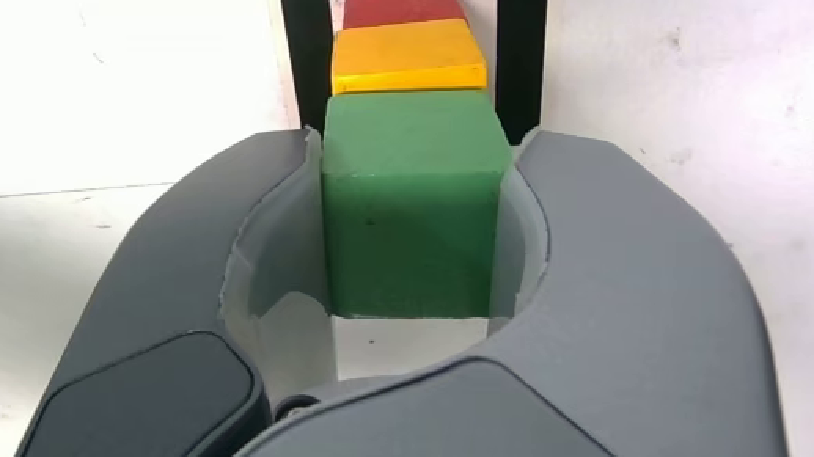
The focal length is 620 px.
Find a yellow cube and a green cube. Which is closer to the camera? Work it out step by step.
Yellow cube: pixel (417, 54), depth: about 16.6 cm
Green cube: pixel (414, 160), depth: about 12.0 cm
Depths: 12.0 < 16.6
Closer to the camera: green cube
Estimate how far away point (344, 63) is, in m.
0.165
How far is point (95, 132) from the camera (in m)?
0.263
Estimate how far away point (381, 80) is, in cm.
15.8
